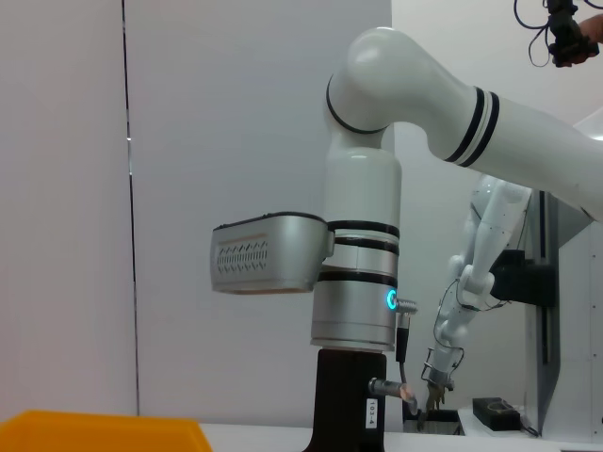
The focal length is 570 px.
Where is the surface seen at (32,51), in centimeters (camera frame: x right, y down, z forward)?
(-30.7, -20.8, 67.8)

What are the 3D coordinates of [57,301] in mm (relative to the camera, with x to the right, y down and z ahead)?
(-291, 90, 710)

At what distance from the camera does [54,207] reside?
709mm

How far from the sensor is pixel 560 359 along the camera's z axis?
1921 millimetres

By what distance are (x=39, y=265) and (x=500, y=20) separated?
2365mm

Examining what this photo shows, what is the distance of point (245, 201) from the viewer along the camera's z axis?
855mm

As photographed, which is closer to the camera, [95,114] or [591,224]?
[95,114]

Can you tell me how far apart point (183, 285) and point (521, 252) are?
1425mm

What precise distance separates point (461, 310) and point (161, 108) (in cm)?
132.4

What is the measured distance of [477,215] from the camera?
6.685ft

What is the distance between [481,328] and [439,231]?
1.583 feet

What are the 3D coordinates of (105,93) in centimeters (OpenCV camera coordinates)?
(-27.3, -19.4, 83.2)

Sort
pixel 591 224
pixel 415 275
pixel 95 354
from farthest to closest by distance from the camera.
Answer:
pixel 415 275 > pixel 591 224 > pixel 95 354

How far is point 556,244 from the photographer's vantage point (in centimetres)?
191.2

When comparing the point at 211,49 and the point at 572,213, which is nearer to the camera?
the point at 211,49

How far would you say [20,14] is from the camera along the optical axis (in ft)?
2.165

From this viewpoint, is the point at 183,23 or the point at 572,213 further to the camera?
the point at 572,213

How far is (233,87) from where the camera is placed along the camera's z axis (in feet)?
2.803

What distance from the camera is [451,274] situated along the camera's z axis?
6.865 ft

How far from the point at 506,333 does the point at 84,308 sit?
2222 mm

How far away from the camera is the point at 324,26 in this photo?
83.3cm

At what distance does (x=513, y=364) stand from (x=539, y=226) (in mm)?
883

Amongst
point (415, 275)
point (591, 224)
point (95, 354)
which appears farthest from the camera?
point (415, 275)
